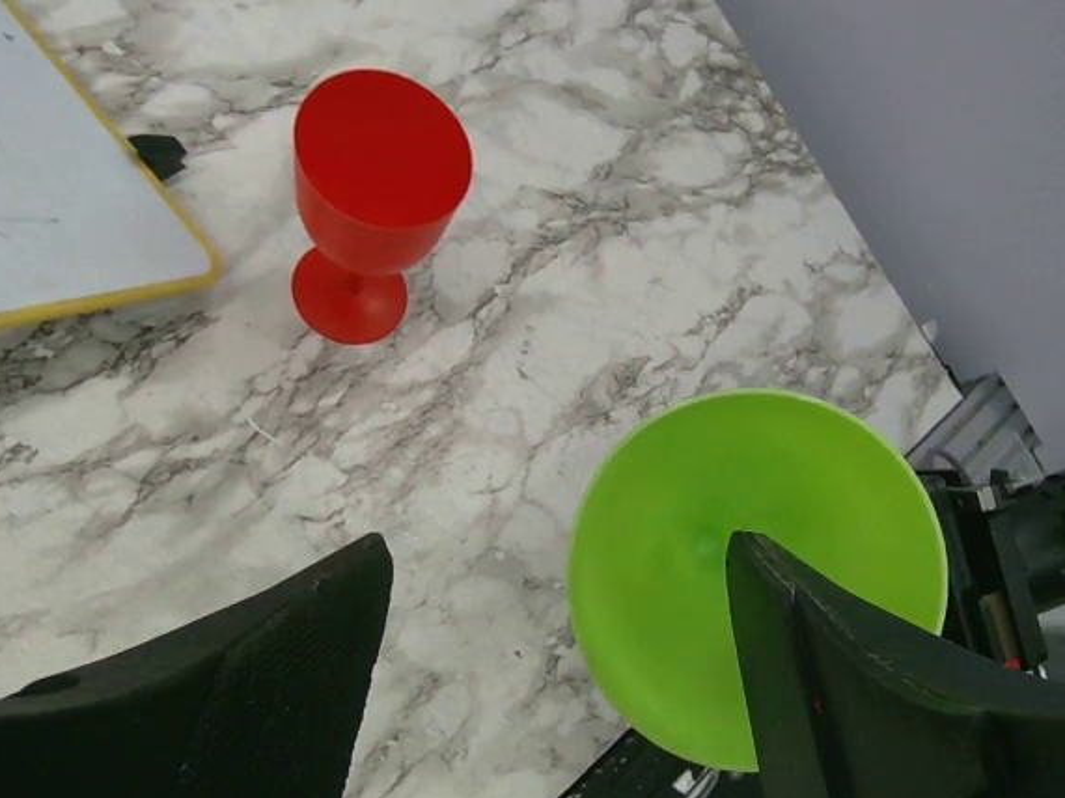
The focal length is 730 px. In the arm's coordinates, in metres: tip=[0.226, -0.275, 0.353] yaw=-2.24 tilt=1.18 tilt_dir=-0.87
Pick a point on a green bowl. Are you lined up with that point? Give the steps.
Green bowl: pixel (780, 465)
Going straight down, the gripper lands at: (341, 620)
Offset right in the image: about 0.058 m
Offset up in the image: about 0.023 m
Image right, in the arm's axes = (cos(yaw), sin(yaw)) = (cos(-2.24), sin(-2.24)) = (-0.620, -0.784)
Image up, in the arm's axes = (-sin(yaw), cos(yaw)) = (0.784, -0.620)
Move = offset right * image right + offset up * image up = 0.058 * (-0.620, -0.784) + 0.023 * (0.784, -0.620) = (-0.018, -0.060) m
New position = tip + move = (0.226, -0.275) + (-0.018, -0.060) = (0.208, -0.335) m
Length of the move = sqrt((-0.018)^2 + (-0.060)^2) = 0.063 m
Lined up (within 0.02 m)? 0.063 >= 0.02, so no
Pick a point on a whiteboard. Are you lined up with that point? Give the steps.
Whiteboard: pixel (88, 232)
Going straight down, the gripper lands at: (341, 620)
Offset right in the image: about -0.149 m
Offset up in the image: about 0.191 m
Image right, in the arm's axes = (cos(yaw), sin(yaw)) = (cos(-2.24), sin(-2.24)) = (-0.620, -0.784)
Image up, in the arm's axes = (-sin(yaw), cos(yaw)) = (0.784, -0.620)
Move = offset right * image right + offset up * image up = -0.149 * (-0.620, -0.784) + 0.191 * (0.784, -0.620) = (0.242, -0.002) m
New position = tip + move = (0.226, -0.275) + (0.242, -0.002) = (0.468, -0.277) m
Length of the move = sqrt(0.242^2 + (-0.002)^2) = 0.242 m
Lined up (within 0.02 m)? 0.242 >= 0.02, so no
